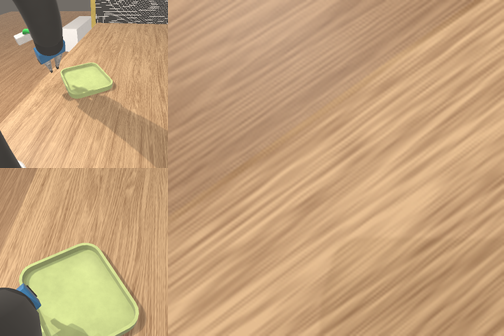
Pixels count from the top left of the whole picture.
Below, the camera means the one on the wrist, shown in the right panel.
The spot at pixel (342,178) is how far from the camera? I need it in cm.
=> 18.9 centimeters
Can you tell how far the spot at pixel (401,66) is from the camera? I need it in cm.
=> 18.8 centimeters
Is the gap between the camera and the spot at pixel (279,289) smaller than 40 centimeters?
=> yep
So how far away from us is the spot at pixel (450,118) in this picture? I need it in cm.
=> 18.7 centimeters
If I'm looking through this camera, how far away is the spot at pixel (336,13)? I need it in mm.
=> 803 millimeters
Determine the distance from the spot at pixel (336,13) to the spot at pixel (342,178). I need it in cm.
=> 63.9 centimeters
